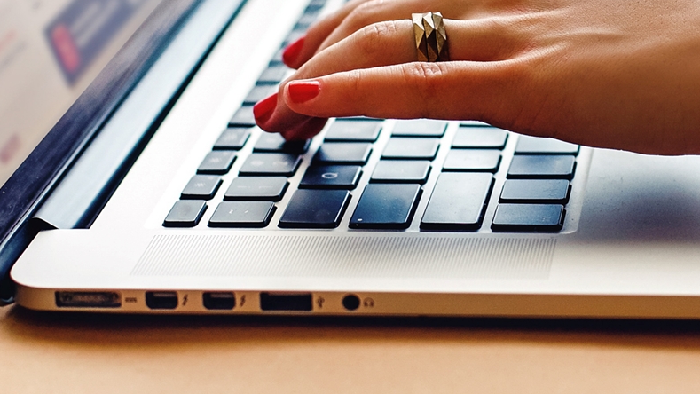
lens-to-laptop keyboard at (373, 161) distance: 51.8 cm
